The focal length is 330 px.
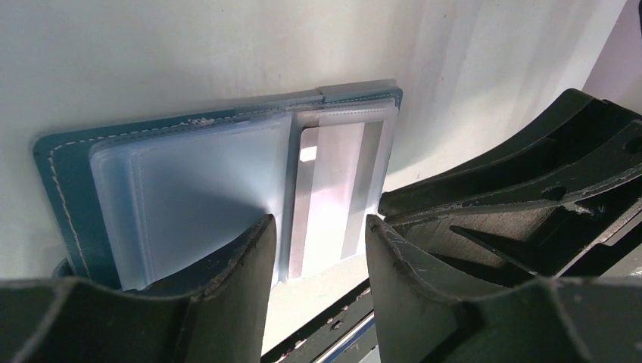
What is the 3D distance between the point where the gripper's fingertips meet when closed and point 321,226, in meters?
0.028

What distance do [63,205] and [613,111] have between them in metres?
0.230

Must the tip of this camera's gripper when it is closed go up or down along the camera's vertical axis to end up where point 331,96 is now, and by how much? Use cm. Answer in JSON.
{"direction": "up", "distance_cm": 5.8}

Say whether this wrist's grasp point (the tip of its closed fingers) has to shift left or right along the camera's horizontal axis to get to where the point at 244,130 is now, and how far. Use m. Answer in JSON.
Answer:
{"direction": "left", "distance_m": 0.027}

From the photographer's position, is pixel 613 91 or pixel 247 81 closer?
pixel 247 81

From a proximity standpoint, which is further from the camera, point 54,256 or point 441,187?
point 441,187

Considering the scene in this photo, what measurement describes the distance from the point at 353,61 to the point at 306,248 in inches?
3.89

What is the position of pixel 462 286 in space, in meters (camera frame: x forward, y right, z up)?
(0.069, 0.030, -0.022)

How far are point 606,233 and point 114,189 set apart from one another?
0.628 feet

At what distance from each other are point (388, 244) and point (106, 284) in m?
0.094

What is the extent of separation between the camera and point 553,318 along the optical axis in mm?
33

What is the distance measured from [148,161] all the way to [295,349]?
0.643 feet

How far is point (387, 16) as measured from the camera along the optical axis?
0.153 m

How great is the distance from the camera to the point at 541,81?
37.0cm

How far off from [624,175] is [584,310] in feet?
0.441

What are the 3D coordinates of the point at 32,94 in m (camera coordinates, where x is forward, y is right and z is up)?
(0.080, -0.072, 0.022)

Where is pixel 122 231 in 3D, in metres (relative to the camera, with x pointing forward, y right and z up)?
(0.102, -0.063, -0.016)

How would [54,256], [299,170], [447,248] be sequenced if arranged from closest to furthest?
[54,256]
[299,170]
[447,248]

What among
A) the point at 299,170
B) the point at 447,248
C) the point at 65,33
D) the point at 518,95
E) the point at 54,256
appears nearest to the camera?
the point at 65,33

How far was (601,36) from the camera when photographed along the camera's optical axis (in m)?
0.473

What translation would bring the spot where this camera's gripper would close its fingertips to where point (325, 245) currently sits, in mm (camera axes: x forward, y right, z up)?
(38, 3, -18)

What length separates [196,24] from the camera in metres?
0.098

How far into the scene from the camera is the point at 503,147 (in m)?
0.182

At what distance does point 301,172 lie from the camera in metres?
0.149

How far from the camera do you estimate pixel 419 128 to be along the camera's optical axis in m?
0.222

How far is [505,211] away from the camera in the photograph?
0.497 feet

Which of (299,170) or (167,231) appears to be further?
(299,170)
